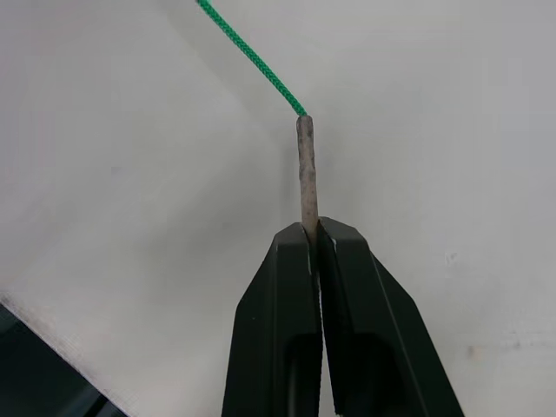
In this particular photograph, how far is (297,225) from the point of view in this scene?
90 mm

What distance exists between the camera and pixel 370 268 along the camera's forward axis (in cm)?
6.9

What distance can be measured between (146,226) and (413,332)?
98 mm

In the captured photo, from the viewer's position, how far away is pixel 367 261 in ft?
0.232

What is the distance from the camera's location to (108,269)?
0.119 meters

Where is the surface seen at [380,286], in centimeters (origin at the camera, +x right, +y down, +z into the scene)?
(2.0, 1.6, 6.6)

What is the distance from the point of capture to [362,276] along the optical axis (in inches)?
2.66

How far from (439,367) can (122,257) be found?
0.344 feet

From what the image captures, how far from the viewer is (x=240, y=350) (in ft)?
0.198

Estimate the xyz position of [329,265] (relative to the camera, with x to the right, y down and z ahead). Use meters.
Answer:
(0.011, 0.013, 0.075)

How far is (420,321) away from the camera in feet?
0.206

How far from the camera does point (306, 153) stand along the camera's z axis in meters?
0.098

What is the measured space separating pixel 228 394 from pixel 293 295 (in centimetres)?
2.0

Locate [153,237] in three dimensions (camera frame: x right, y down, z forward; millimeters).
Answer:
(-45, 12, 124)

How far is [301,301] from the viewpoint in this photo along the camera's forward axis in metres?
0.062
